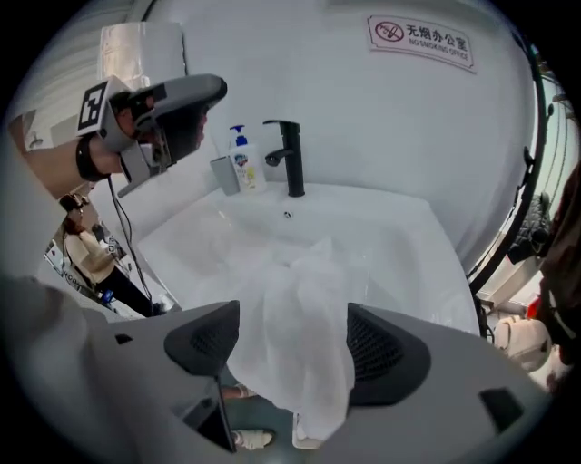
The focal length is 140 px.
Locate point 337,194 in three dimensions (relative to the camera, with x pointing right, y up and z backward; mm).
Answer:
(114, 104, -329)

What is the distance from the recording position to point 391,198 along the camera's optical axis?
0.29 meters

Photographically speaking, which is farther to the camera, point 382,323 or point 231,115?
point 231,115

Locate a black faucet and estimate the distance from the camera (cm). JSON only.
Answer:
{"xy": [292, 153], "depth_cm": 28.0}

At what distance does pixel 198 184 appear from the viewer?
45.7 centimetres

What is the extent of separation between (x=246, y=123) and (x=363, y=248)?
1.665 feet

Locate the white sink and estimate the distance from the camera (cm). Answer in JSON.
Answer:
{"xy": [408, 245], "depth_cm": 18.9}

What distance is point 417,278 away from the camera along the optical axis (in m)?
0.14

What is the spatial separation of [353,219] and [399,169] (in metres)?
0.19

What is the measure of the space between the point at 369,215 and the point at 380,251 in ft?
0.30

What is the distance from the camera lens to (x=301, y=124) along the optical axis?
1.028ft

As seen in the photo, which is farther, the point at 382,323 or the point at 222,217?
the point at 222,217

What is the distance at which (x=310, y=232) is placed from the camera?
266 mm

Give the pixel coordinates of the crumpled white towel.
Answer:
[300, 281]

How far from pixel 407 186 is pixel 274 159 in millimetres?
327

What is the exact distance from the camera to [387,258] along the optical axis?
184mm

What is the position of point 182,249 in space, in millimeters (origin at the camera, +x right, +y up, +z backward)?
(-248, -32, -263)

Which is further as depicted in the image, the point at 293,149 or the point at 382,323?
the point at 293,149

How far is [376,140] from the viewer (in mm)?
258

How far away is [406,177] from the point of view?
0.27m
